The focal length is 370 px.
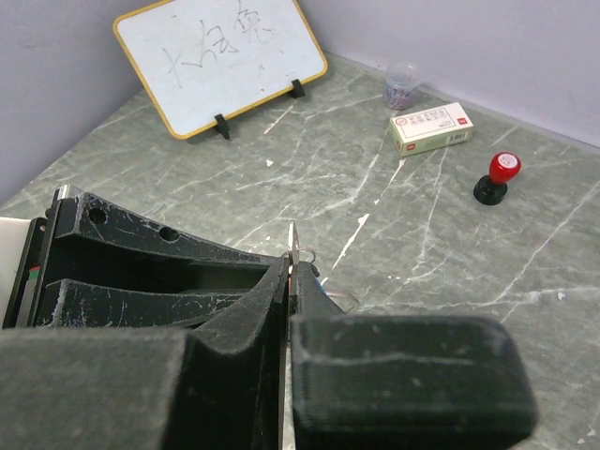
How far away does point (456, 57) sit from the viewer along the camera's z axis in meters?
0.599

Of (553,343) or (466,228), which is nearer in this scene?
(553,343)

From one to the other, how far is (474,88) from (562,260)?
31.6cm

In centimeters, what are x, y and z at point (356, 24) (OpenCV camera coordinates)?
(8.9, -35.3, 65.5)

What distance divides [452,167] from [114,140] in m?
0.565

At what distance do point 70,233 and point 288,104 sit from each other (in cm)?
55.0

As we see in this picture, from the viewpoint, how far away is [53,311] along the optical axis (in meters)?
0.136

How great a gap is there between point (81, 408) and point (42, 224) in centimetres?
16.2

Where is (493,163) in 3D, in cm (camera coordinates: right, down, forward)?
(24.2, -7.6, 47.5)

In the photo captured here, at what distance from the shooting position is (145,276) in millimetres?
183

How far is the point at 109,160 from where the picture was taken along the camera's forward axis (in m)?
0.614

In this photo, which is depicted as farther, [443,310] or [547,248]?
[547,248]

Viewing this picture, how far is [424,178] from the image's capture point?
551mm

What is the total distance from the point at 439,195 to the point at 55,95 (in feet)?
2.073

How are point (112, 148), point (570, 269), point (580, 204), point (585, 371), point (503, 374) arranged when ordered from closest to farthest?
point (503, 374), point (585, 371), point (570, 269), point (580, 204), point (112, 148)

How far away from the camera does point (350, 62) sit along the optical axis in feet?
2.291

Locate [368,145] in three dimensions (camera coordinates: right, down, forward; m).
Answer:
(0.099, -0.123, 0.591)

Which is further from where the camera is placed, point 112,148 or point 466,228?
point 112,148

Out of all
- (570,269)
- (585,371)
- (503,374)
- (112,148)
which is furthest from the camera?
(112,148)

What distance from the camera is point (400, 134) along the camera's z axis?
55.4cm

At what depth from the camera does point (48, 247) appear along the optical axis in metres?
0.148

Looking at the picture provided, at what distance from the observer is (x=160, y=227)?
0.584ft

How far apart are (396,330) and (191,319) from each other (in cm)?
14.9
